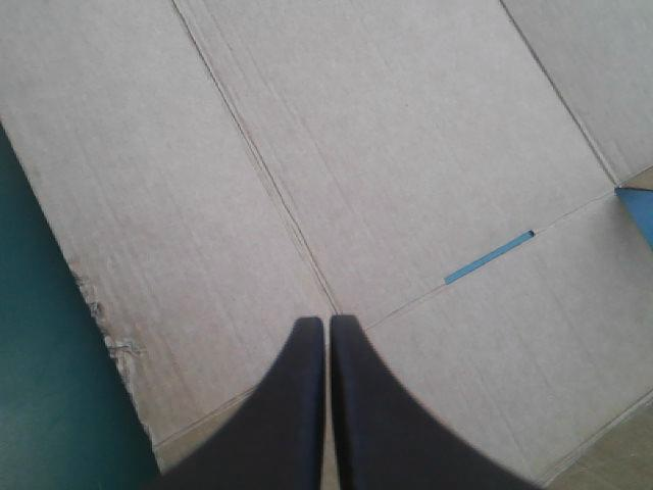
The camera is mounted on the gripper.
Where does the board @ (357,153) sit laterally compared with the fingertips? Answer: 0.8 in right, more or less.
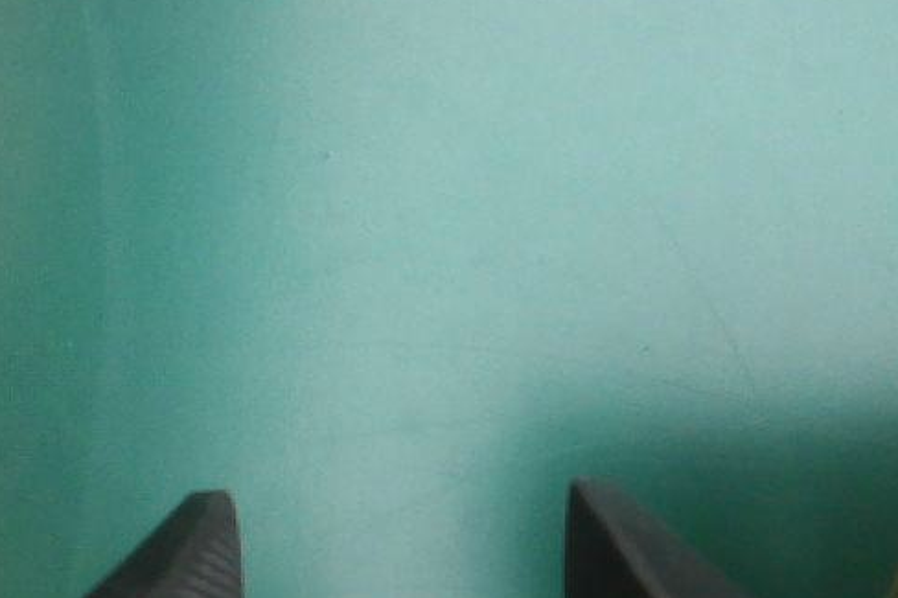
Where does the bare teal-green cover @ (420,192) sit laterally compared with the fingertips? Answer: 0.4 in right, more or less.
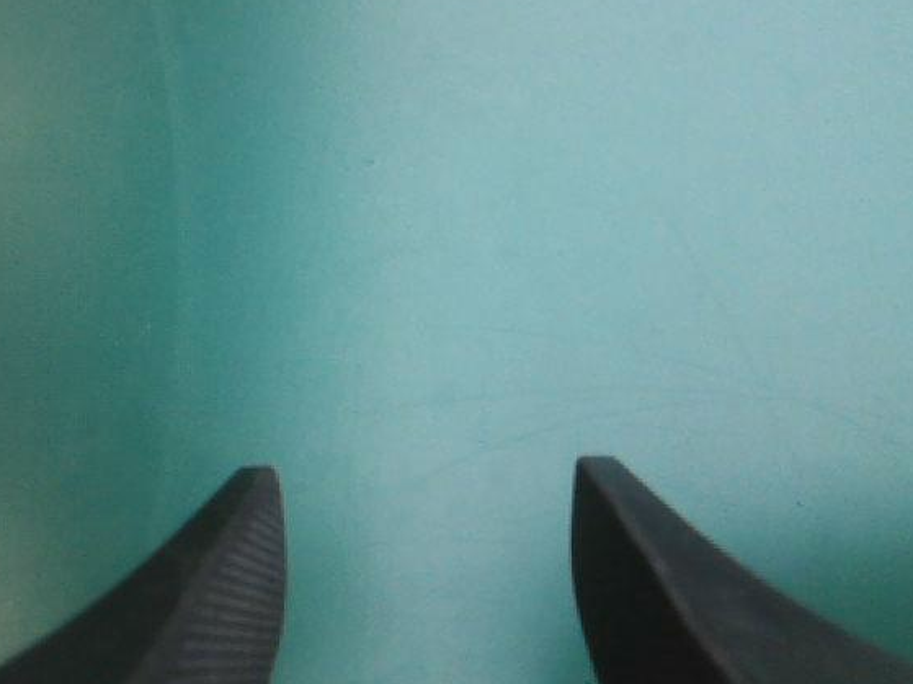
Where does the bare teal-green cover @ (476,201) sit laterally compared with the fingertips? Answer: 1.0 in right, more or less.
